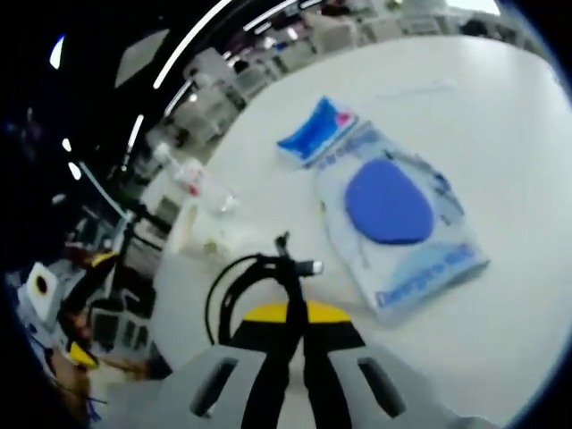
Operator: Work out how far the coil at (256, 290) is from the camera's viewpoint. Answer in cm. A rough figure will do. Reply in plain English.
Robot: The depth of the coil at (256, 290) is 21 cm.
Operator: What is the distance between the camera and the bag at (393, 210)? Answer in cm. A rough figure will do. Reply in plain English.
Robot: The z-distance from the camera to the bag at (393, 210) is 16 cm.
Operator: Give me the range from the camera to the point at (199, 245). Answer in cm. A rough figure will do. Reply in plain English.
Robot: From the lens, the point at (199, 245) is about 22 cm away.
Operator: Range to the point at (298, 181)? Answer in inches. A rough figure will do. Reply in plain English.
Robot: The range from the camera to the point at (298, 181) is 11 in.
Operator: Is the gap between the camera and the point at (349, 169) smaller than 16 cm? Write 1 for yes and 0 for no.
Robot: 0
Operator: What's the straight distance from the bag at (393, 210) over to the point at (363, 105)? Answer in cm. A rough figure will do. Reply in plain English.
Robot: The straight-line distance between the bag at (393, 210) and the point at (363, 105) is 24 cm.
